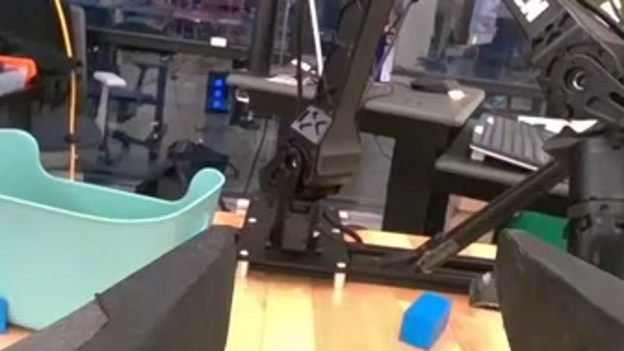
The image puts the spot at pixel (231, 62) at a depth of 3.37 m.
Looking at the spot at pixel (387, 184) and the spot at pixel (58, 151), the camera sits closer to the spot at pixel (387, 184).
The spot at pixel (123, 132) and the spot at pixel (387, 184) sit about 2.57 m from each other.
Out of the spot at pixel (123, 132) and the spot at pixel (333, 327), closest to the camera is the spot at pixel (333, 327).
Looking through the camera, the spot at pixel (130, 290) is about 0.08 m away.
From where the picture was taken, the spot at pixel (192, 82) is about 3.39 m away.
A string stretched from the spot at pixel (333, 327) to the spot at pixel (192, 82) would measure 2.98 m.
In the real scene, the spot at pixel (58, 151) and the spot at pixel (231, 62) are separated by 1.19 m, point to point.
